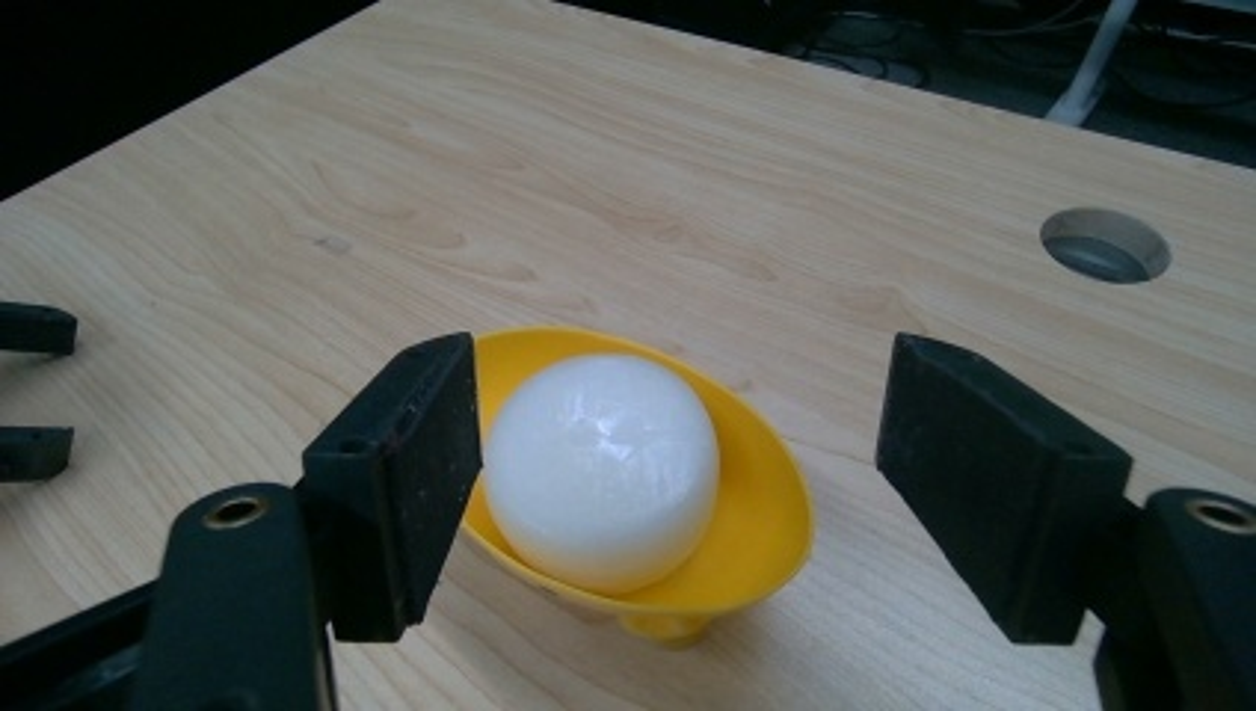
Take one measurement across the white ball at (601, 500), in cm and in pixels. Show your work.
True size ≈ 6.5 cm
Endpoints: (601, 356), (601, 591)
Apparent size = 591 - 356 = 235 px
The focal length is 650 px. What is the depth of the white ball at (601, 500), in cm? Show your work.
Distance from the camera = focal length × true size / apparent size = 650 × 6.5 / 235 = 18.0 cm
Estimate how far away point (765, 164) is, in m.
0.345
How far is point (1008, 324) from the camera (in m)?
0.262
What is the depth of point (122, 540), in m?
0.243
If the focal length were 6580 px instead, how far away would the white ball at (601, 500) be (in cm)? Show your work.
Distance from the camera = focal length × true size / apparent size = 6580 × 6.5 / 235 = 182.0 cm
